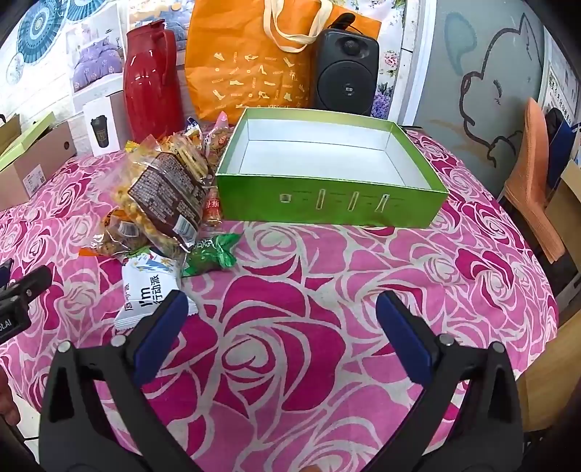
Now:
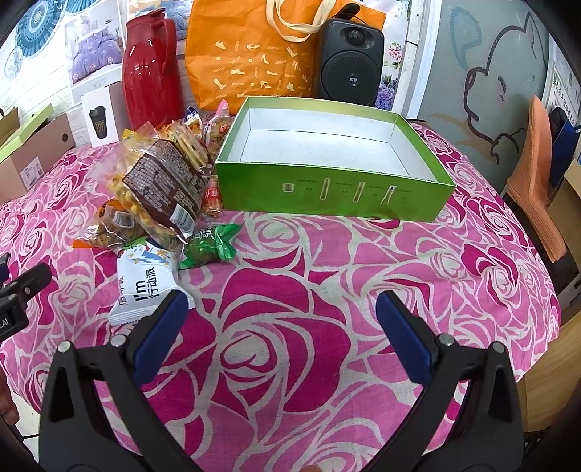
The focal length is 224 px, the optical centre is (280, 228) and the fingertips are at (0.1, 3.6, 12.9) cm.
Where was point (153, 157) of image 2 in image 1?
[156, 169]
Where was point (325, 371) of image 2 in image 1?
[321, 372]
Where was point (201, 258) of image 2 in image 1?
[203, 266]
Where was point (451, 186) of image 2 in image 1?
[444, 193]
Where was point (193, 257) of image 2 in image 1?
[195, 265]
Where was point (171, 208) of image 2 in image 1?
[174, 219]
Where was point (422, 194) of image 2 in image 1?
[415, 202]
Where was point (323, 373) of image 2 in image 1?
[319, 374]
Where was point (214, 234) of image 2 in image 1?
[215, 243]
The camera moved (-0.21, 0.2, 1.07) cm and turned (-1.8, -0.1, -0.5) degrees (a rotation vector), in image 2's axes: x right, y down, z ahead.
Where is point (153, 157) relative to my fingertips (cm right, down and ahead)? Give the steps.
In image 1: (156, 169)
Lens distortion: too large to triangulate
Depth by eye ≈ 16.3 cm
Right of the camera ≈ -10.9 cm
Down from the camera ≈ -6.2 cm
From the fingertips = (right, down, depth) − fingertips = (-10.9, -6.2, 16.3) − (0.1, 3.6, 12.9) = (-11.0, -9.8, 3.4) cm
If I closed now, would that point be between the fingertips? no
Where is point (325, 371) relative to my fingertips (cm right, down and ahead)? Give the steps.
In image 1: (321, 372)
Lens distortion: too large to triangulate
Depth by eye ≈ 13.7 cm
Right of the camera ≈ 3.3 cm
Down from the camera ≈ 10.5 cm
From the fingertips = (right, down, depth) − fingertips = (3.3, 10.5, 13.7) − (0.1, 3.6, 12.9) = (3.2, 6.9, 0.8) cm
If I closed now, would that point be between the fingertips? no
